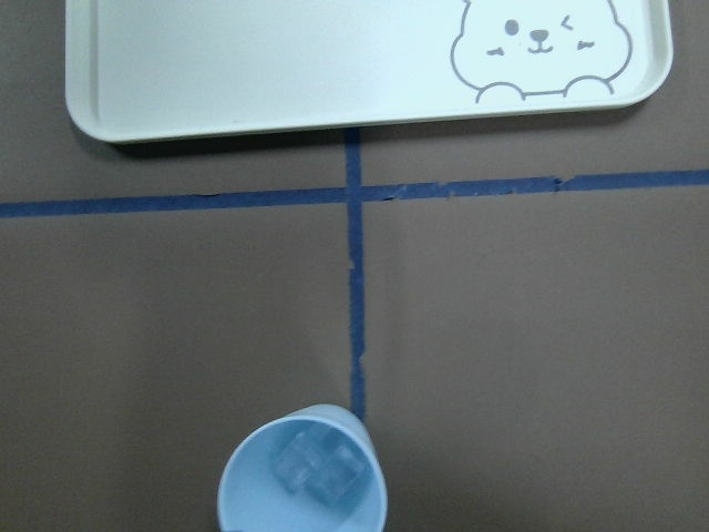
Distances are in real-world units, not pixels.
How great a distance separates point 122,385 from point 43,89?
20.4cm

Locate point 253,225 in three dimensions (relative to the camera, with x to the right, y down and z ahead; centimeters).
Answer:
(-6.6, -2.5, 32.8)

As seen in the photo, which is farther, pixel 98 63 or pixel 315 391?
pixel 98 63

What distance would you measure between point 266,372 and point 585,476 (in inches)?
7.96

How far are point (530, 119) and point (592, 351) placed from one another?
0.149 metres

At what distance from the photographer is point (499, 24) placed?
12.88 inches

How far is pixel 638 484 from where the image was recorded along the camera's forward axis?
11.93 inches

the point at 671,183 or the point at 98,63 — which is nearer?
the point at 671,183

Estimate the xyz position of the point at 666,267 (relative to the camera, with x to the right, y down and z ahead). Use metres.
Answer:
(0.189, 0.002, 0.311)

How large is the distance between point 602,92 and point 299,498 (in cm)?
30.8

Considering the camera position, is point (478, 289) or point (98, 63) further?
point (98, 63)

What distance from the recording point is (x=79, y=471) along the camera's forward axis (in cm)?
32.2

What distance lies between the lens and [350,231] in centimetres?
32.4

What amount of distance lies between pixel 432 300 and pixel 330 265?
67mm

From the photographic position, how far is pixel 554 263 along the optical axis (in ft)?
1.034

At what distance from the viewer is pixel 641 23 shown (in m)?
0.322

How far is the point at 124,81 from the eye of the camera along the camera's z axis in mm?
338

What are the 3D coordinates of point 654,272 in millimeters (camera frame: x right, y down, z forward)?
(182, 5, 312)

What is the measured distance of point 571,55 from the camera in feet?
1.060

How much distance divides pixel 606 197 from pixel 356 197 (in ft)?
0.508

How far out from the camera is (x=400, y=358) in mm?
316
